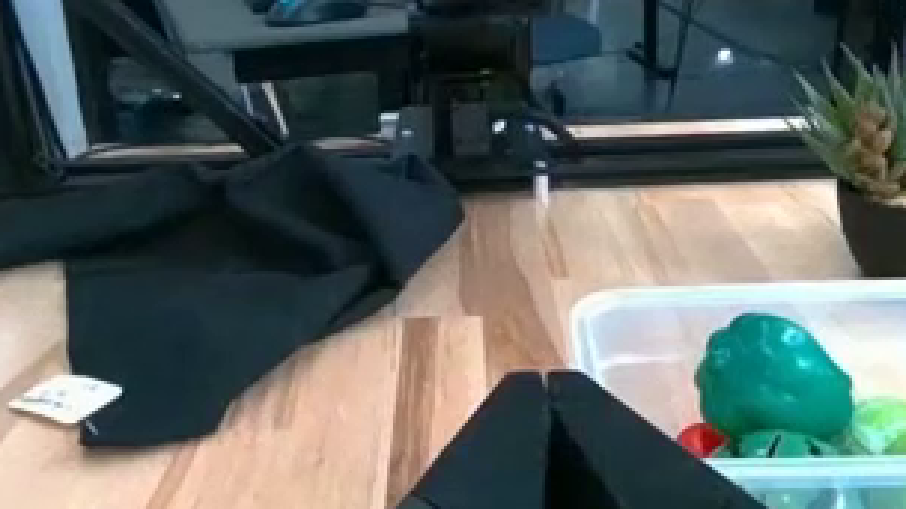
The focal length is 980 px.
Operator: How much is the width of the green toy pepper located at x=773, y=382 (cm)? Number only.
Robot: 5.3
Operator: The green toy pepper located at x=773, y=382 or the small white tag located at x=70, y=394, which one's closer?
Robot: green toy pepper
